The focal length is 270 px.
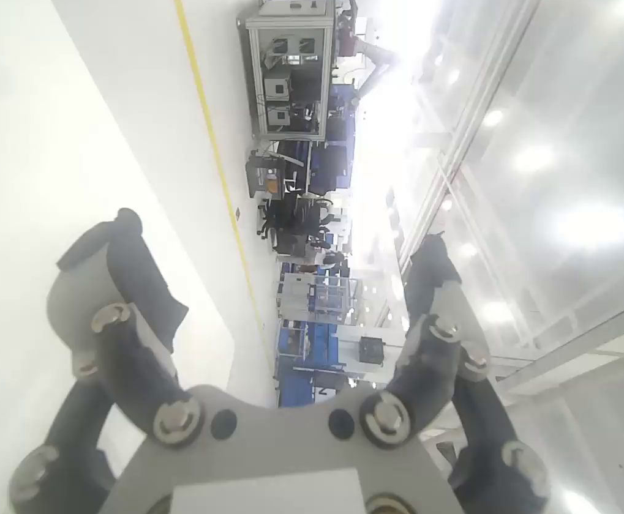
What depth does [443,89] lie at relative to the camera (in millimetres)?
5458

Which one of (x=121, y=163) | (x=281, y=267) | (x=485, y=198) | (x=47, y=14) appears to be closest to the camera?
(x=47, y=14)

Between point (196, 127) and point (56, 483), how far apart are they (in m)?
2.077

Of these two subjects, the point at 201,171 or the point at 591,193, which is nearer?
the point at 201,171

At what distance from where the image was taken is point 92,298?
83 mm

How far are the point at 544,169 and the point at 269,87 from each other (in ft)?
11.639

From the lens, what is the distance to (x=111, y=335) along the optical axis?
0.252 feet

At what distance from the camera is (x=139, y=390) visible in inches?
2.88

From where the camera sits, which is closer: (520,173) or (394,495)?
(394,495)

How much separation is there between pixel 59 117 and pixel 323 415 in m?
0.429

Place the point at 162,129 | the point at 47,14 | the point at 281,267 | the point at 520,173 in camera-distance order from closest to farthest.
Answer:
the point at 47,14
the point at 162,129
the point at 520,173
the point at 281,267

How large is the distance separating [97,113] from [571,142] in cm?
449.5

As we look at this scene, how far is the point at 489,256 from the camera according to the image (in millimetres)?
4729

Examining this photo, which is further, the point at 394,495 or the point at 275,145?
the point at 275,145

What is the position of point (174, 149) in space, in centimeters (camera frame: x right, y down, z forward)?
(-85.4, -66.6, 155.0)

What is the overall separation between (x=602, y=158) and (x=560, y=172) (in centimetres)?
47.9

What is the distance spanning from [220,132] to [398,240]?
5.432 metres

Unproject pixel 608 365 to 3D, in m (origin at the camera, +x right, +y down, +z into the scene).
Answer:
(3.165, 1.133, 3.380)

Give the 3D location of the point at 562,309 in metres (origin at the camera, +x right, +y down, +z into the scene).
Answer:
(3.008, 0.596, 3.684)

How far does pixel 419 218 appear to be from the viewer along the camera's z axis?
6.297 metres

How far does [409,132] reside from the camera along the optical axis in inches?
233.87

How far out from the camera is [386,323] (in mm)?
6370

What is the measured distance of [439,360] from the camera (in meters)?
0.085
